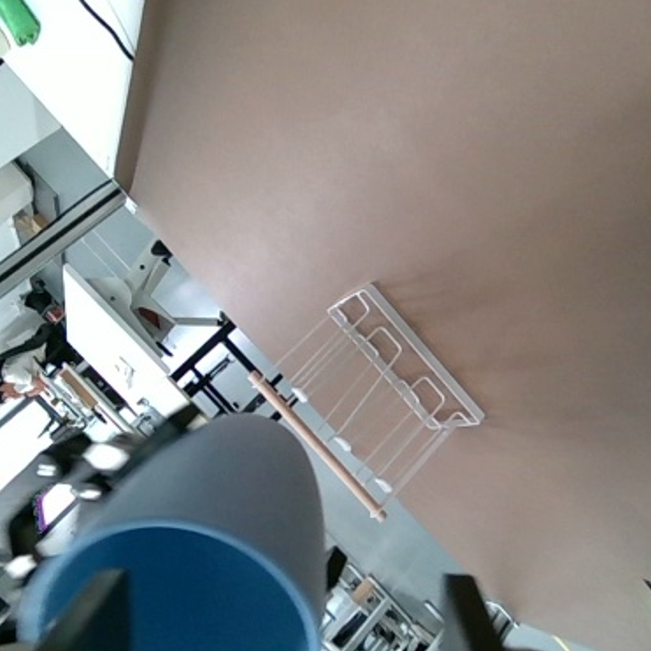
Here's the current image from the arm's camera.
With the gripper as reference, the light-blue cup at (214, 523) sits to the left.
In camera coordinates, the light-blue cup at (214, 523) has a depth of seven inches.
